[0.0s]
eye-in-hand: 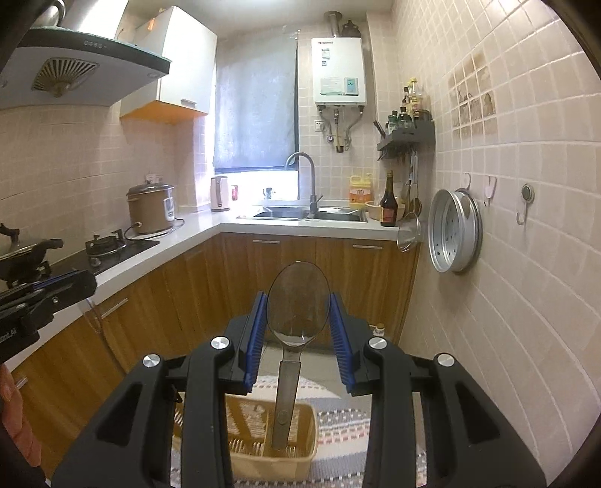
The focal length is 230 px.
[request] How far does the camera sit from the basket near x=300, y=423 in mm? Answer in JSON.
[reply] {"estimate_mm": 208}
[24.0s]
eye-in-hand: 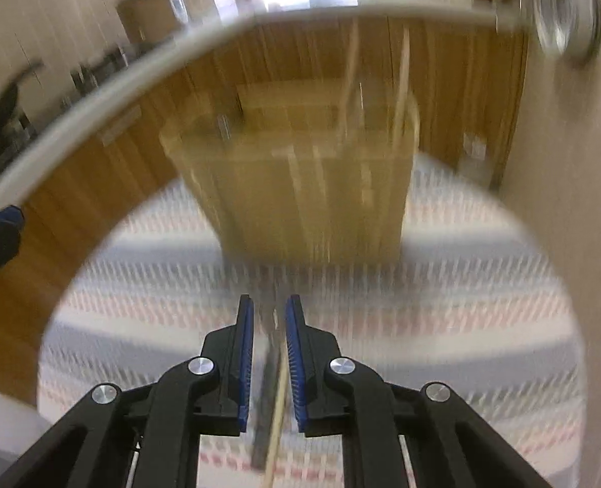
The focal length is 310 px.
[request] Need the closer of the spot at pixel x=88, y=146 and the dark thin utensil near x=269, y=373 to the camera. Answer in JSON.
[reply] {"estimate": "dark thin utensil near x=269, y=373"}
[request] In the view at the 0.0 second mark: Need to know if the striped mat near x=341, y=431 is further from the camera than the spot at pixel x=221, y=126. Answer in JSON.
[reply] {"estimate": false}
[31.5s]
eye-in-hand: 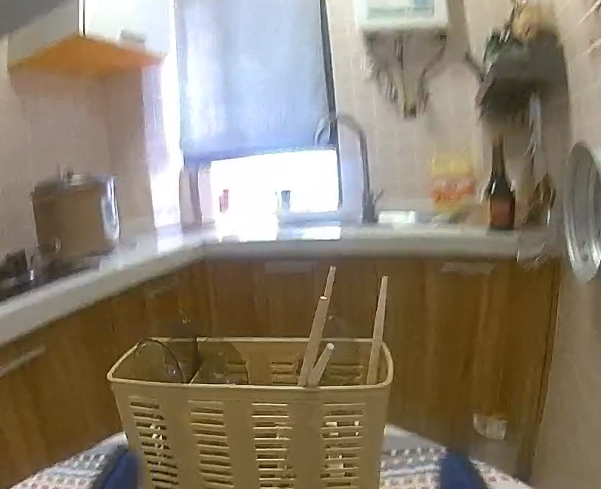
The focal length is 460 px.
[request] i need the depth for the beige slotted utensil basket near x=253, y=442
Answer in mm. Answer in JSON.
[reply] {"estimate_mm": 265}
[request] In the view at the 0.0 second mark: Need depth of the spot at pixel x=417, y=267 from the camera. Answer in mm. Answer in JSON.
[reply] {"estimate_mm": 1031}
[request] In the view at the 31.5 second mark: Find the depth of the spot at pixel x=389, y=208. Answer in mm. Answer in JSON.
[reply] {"estimate_mm": 1768}
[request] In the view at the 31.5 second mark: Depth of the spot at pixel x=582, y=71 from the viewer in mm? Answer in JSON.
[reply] {"estimate_mm": 807}
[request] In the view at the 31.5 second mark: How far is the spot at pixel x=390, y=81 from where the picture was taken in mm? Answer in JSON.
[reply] {"estimate_mm": 1661}
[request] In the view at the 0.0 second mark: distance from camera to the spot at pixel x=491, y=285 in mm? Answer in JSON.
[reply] {"estimate_mm": 408}
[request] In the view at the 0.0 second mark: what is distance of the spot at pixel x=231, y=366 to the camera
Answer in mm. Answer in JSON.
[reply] {"estimate_mm": 69}
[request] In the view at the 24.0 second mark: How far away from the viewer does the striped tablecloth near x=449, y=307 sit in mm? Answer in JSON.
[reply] {"estimate_mm": 254}
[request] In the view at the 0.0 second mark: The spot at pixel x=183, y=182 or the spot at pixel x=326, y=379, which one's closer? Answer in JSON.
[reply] {"estimate": "spot at pixel x=326, y=379"}
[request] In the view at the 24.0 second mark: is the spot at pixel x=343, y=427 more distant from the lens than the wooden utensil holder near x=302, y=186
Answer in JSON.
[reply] {"estimate": false}
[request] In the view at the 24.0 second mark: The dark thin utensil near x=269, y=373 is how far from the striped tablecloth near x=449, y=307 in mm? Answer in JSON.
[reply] {"estimate_mm": 167}
